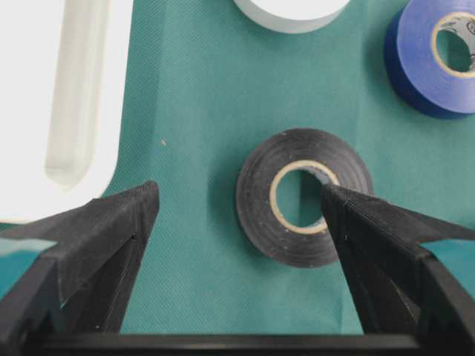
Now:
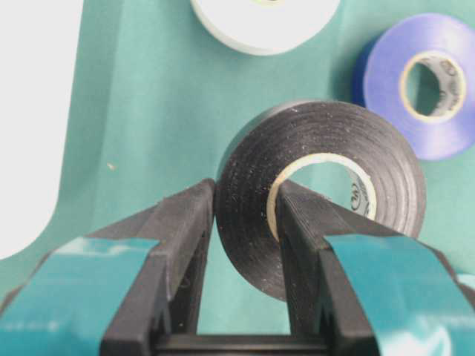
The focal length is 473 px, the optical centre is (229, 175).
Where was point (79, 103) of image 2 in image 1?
[132, 87]
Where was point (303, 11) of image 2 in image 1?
out of view
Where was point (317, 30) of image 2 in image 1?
[346, 0]
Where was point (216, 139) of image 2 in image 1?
[261, 112]
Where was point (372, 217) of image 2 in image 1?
moved
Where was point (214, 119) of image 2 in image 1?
[257, 94]
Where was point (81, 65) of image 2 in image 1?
[131, 53]
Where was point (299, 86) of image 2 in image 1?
[334, 58]
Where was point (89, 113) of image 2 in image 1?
[141, 96]
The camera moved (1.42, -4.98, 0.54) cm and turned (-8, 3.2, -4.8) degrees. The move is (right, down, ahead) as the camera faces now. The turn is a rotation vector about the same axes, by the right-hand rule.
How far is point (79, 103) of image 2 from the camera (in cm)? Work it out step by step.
Same point in image 1: (132, 87)
Lens distortion: small
Corrected for the turn = (132, 87) rotated by (8, -3.2, 4.8) degrees = (111, 5)
Parallax in y = 5 - 103 = -98 px
Pixels from centre = 5 - 175 = -170 px
Depth = (focal length * move down - pixels from centre * move ahead) / parallax = (473 * (-4.98) - (-170) * 0.54) / (-98) = (-2355.54 - (-91.8)) / (-98) = -2263.74 / (-98) = 23.1 cm
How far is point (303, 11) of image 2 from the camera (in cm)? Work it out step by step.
Same point in image 1: out of view, so can't triangulate
Depth ≈ 23.1 cm
